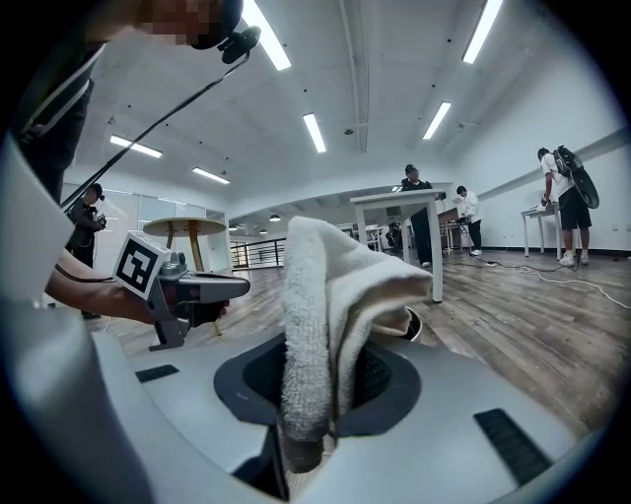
The depth gap between the spot at pixel (275,287) and the farther spot at pixel (231,260) is 3.20 m.
Between the spot at pixel (322,211) and the spot at pixel (196,170), the object deeper in the scene is the spot at pixel (322,211).
The distance between the lens and the spot at pixel (455,223) is 2.84 m.
Of the spot at pixel (248,182) and the spot at pixel (277,120), the camera is farther from the spot at pixel (248,182).
Taking depth into account, the spot at pixel (275,287) and the spot at pixel (248,182) are 4.68 m apart.
The actual distance between the spot at pixel (322,211) and the spot at pixel (455,223) is close to 4.70 m.
